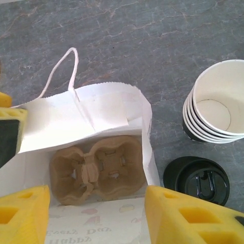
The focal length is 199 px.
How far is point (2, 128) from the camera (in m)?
0.14
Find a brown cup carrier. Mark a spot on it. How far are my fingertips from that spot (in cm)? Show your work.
Where the fingertips would meet: at (98, 195), depth ≈ 9.3 cm
Brown cup carrier: at (97, 167), depth ≈ 37.8 cm
Forward = object depth - fingertip depth = 37.8 - 9.3 = 28.5 cm
Right of the fingertips ≈ 0.1 cm
Down from the fingertips ≈ 5.5 cm
Distance = √(forward² + right² + down²) = √(28.5² + 0.1² + 5.5²) = 29.0 cm
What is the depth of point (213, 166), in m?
0.30
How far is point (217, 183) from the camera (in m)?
0.29
